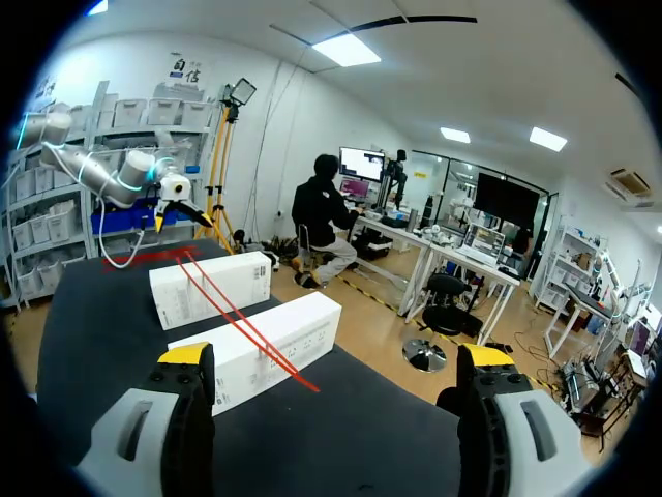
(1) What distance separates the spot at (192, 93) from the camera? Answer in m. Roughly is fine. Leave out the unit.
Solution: 1.4
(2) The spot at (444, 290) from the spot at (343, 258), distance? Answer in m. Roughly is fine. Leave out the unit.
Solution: 1.0
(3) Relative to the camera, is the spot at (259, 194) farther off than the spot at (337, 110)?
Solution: nope
